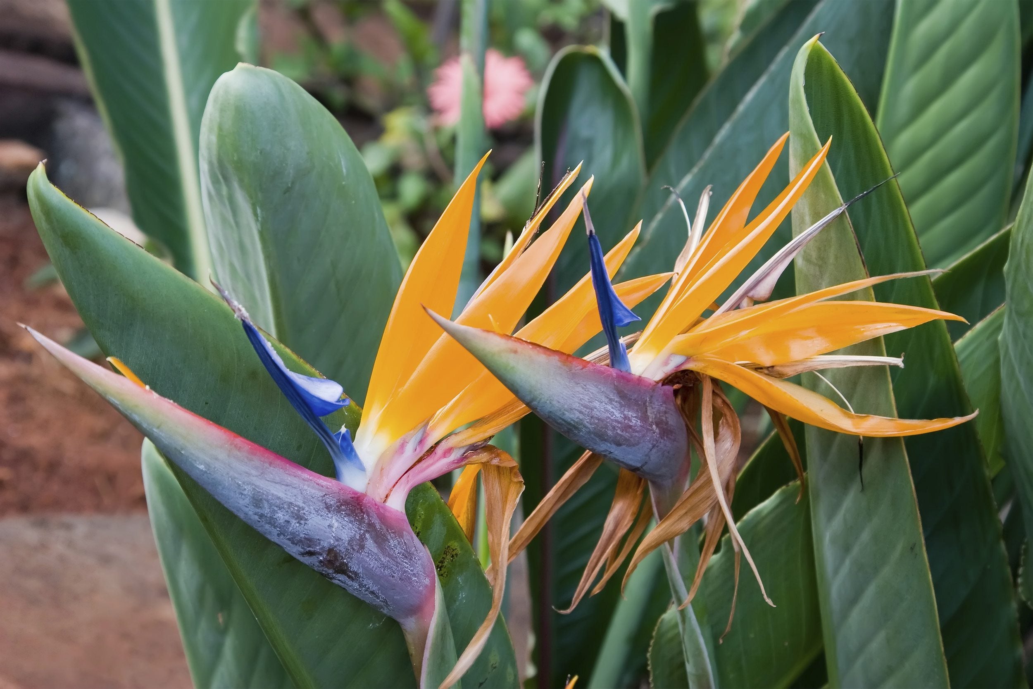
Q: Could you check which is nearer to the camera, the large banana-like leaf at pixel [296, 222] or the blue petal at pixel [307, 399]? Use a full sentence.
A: Of the large banana-like leaf at pixel [296, 222] and the blue petal at pixel [307, 399], the one in front from the camera's view is the blue petal.
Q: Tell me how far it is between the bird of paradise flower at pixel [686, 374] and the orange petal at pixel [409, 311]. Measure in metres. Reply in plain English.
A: Straight-line distance, the bird of paradise flower at pixel [686, 374] to the orange petal at pixel [409, 311]: 0.102 m.
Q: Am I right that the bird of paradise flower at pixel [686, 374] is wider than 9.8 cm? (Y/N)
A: Y.
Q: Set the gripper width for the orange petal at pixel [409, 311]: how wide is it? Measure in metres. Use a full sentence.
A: From the image, the width of the orange petal at pixel [409, 311] is estimated at 0.020 m.
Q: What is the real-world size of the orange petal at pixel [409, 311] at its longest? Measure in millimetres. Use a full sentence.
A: Based on the photo, the length of the orange petal at pixel [409, 311] is estimated at 115 mm.
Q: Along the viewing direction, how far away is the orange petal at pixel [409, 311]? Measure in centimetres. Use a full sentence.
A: From where the picture was taken, the orange petal at pixel [409, 311] is about 36.9 cm away.
